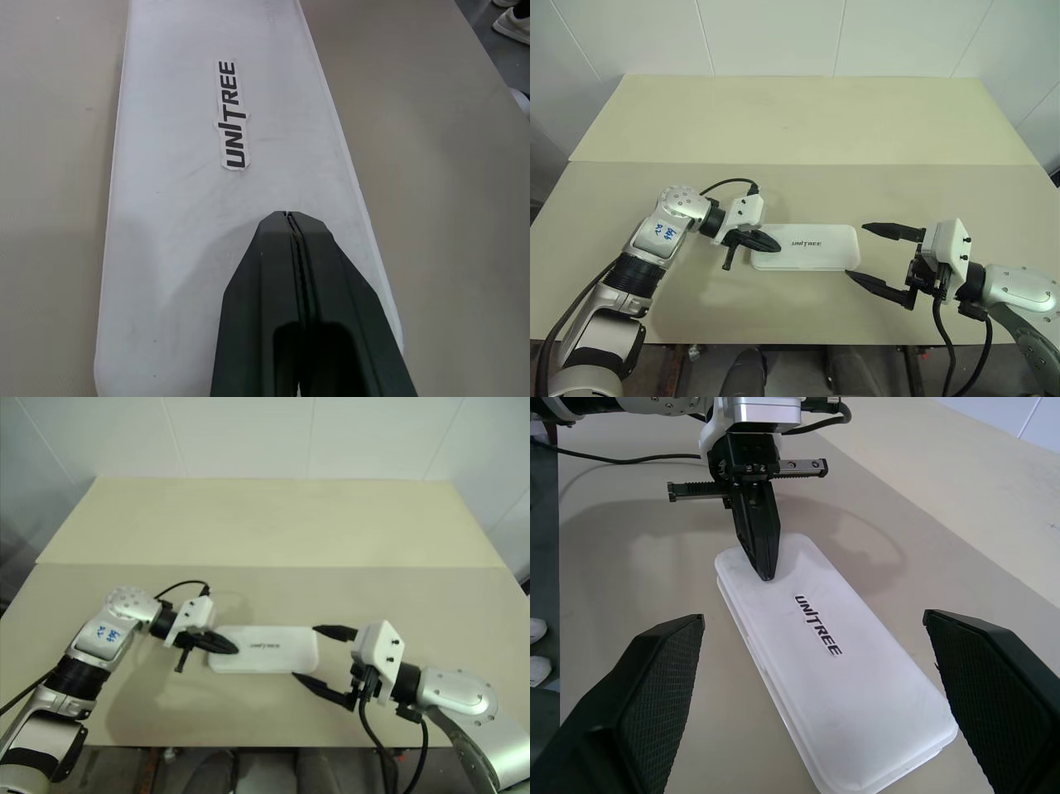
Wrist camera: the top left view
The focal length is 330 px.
Can you tell how far the spot at x=191, y=13 is from the camera? [m]
0.140

Compute the depth of the spot at x=274, y=153 in camera coordinates. [m]
0.113

Measure the straight-line distance from the dark logo at x=233, y=114 to the spot at x=274, y=153. [m]
0.022

How far apart, point to point, are the spot at x=191, y=13 and the spot at x=166, y=230? [m]
0.101

